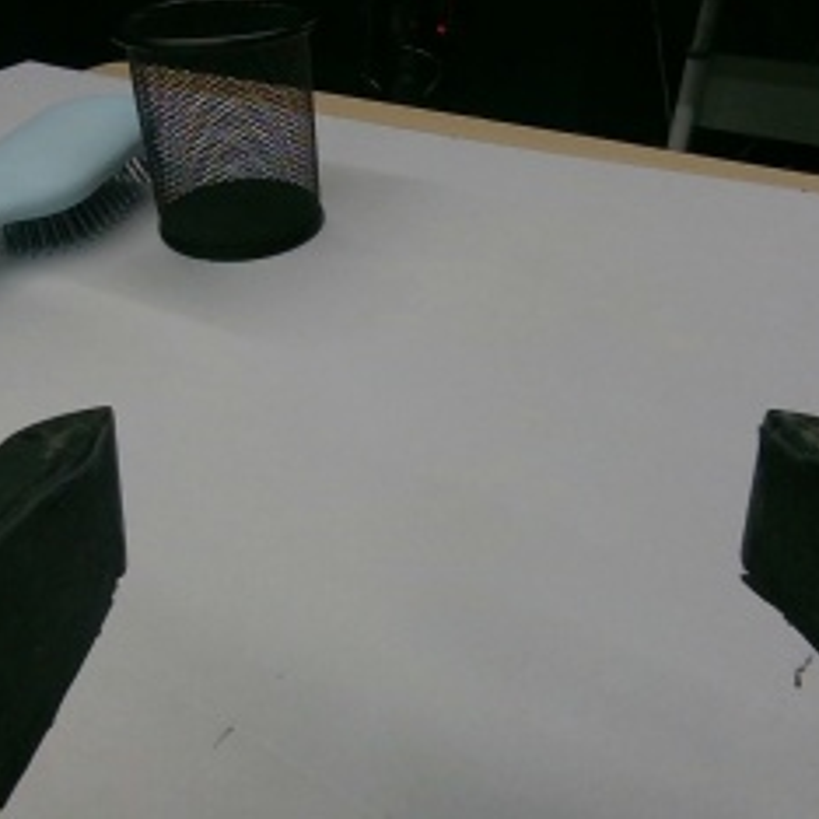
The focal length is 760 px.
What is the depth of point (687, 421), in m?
0.26
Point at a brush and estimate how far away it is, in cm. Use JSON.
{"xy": [54, 180], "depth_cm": 35.2}
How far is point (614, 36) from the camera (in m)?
1.65
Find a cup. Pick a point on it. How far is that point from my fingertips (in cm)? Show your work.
Where the fingertips would meet: pixel (426, 442), depth ≈ 11.2 cm
Cup: pixel (215, 47), depth ≈ 29.6 cm
Forward = object depth - fingertip depth = 29.6 - 11.2 = 18.4 cm
Right of the fingertips ≈ -6.8 cm
Down from the fingertips ≈ -14.3 cm
Straight-line distance = sqrt(forward^2 + right^2 + down^2) = sqrt(18.4^2 + (-6.8)^2 + (-14.3)^2) = 24.3 cm
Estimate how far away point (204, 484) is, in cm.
24.3
